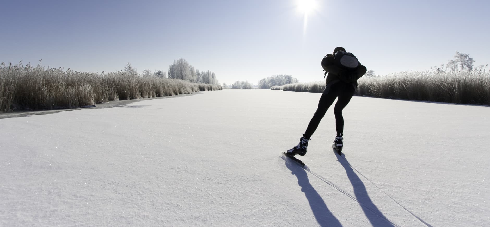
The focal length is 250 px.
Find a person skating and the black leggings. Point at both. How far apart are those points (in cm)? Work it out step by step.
Person skating: pixel (332, 90), depth ~ 284.7 cm
Black leggings: pixel (328, 101), depth ~ 282.8 cm
Gap across the image ~ 14.5 cm
Depth gap = 284.7 - 282.8 = 1.9 cm
Straight-line distance = sqrt(gap across the image**2 + depth gap**2) = sqrt(14.5**2 + 1.9**2) = 14.6 cm
